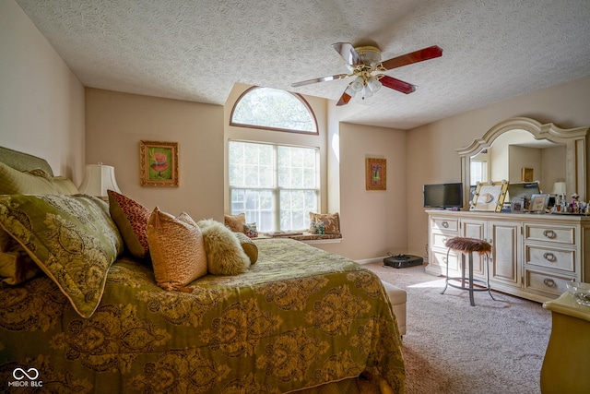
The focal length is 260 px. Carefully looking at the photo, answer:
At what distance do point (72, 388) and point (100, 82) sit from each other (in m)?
3.18

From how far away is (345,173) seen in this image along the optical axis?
15.4 feet

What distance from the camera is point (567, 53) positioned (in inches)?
97.5

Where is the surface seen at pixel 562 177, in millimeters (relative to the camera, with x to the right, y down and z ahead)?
(3133, -227, 3098)

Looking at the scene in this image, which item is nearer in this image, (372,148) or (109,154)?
(109,154)

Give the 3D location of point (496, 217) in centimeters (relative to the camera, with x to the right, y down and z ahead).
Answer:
(248, 25, 326)

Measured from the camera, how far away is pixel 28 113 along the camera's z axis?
189 centimetres

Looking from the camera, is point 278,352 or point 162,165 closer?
point 278,352

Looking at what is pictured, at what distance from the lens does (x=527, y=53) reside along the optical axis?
2455 mm

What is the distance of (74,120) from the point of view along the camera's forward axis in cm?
281

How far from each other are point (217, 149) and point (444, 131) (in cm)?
373

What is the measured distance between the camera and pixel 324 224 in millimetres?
4570

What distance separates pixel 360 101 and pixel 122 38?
9.57 ft

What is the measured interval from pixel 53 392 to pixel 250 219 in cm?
350

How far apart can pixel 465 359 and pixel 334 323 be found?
1270 millimetres

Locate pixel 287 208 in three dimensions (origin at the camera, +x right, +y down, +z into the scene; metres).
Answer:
(-0.14, 0.21, 4.71)

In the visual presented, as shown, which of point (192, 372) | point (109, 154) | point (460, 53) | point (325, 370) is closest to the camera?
point (192, 372)

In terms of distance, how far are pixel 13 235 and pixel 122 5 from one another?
5.68 ft

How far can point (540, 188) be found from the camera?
10.6 feet

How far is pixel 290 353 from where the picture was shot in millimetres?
1206

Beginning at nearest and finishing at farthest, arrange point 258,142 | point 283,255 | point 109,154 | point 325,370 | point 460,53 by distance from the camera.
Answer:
point 325,370
point 283,255
point 460,53
point 109,154
point 258,142

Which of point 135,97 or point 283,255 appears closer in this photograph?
point 283,255

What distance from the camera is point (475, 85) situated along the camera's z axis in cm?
317
